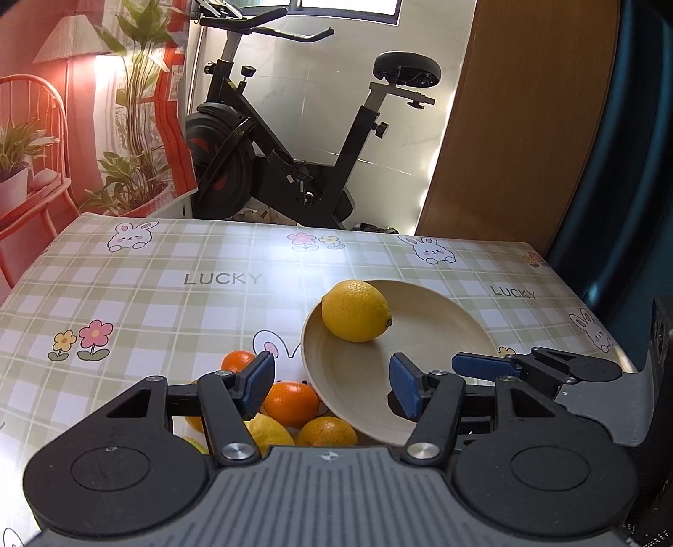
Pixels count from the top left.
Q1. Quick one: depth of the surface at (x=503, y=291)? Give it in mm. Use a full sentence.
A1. From the viewpoint of this photo, the surface at (x=503, y=291) is 414 mm away.

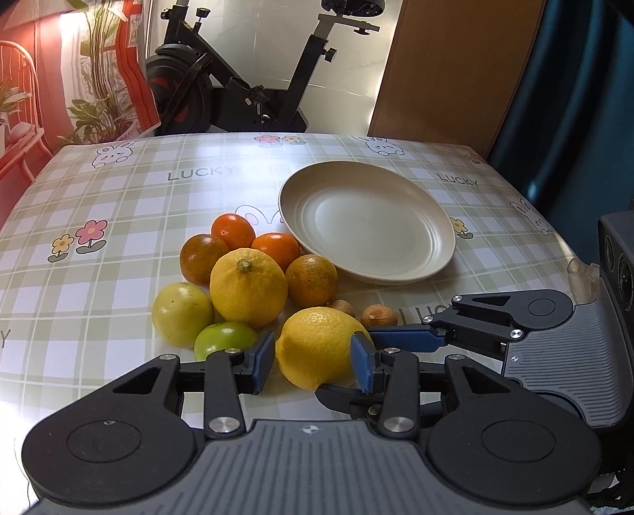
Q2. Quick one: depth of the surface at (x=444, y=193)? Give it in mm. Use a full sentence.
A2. From the viewpoint of this photo, the surface at (x=444, y=193) is 401 mm away.

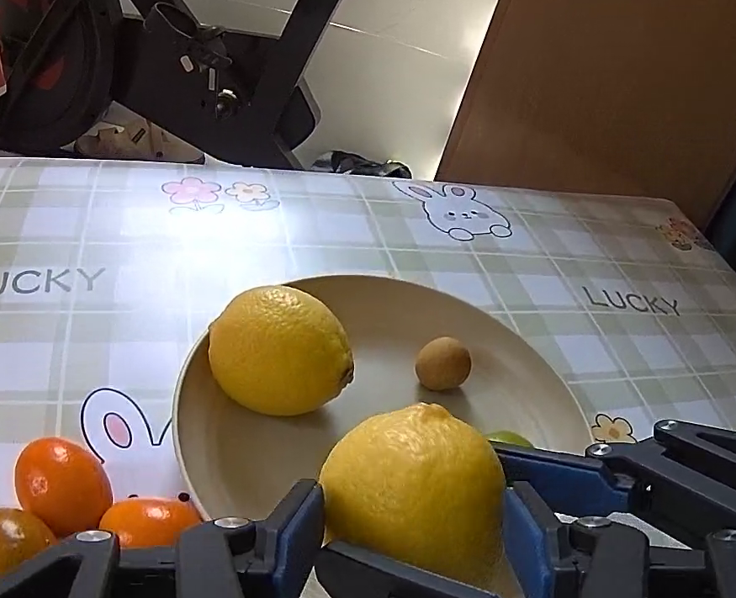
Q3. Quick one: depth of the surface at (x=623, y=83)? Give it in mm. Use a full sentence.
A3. From the viewpoint of this photo, the surface at (x=623, y=83) is 575 mm away.

